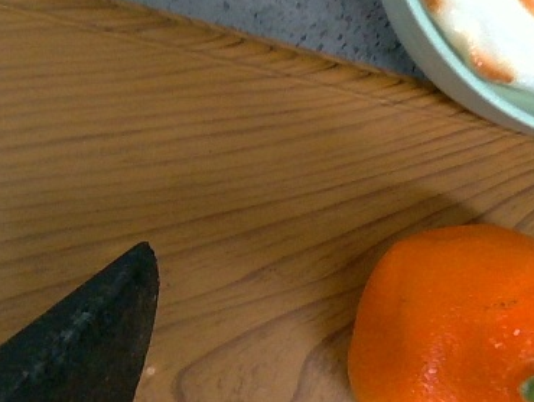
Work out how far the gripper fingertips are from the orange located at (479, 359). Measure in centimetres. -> Roughly 5 cm
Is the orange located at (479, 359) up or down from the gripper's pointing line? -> Down
